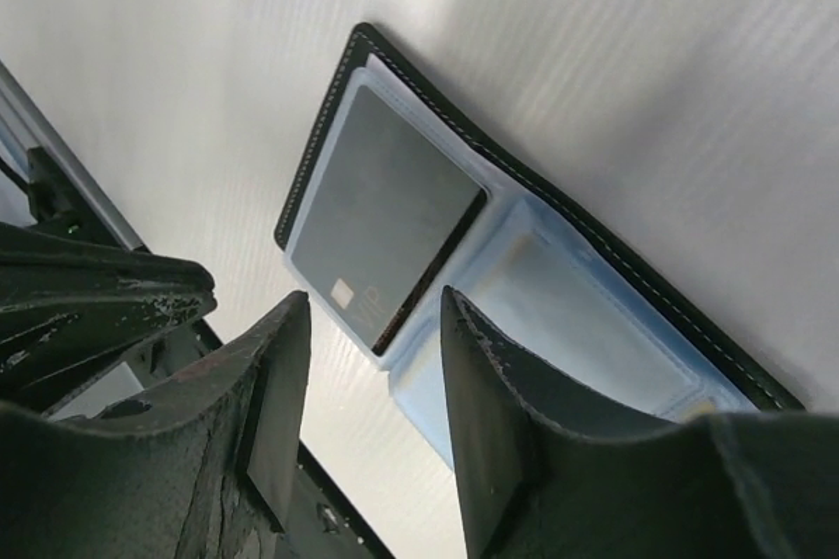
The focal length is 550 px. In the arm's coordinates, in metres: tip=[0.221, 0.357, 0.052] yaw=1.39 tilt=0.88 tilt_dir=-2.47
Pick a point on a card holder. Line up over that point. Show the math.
Card holder: at (407, 204)
Where the gripper would land: (441, 269)
Error right in the image ≈ -0.014 m
Error up in the image ≈ 0.018 m
Image right, in the arm's axes = (cos(yaw), sin(yaw)) = (cos(1.39), sin(1.39)) = (0.180, 0.984)
Image up, in the arm's axes = (-sin(yaw), cos(yaw)) = (-0.984, 0.180)
Move = error right × image right + error up × image up = -0.014 × (0.180, 0.984) + 0.018 × (-0.984, 0.180) = (-0.020, -0.011) m
New position = tip + move = (0.221, 0.357) + (-0.020, -0.011) = (0.201, 0.346) m
Distance to move = √((-0.020)² + (-0.011)²) = 0.023 m
Lined up already (within 0.02 m)? 0.023 ≥ 0.02, so no
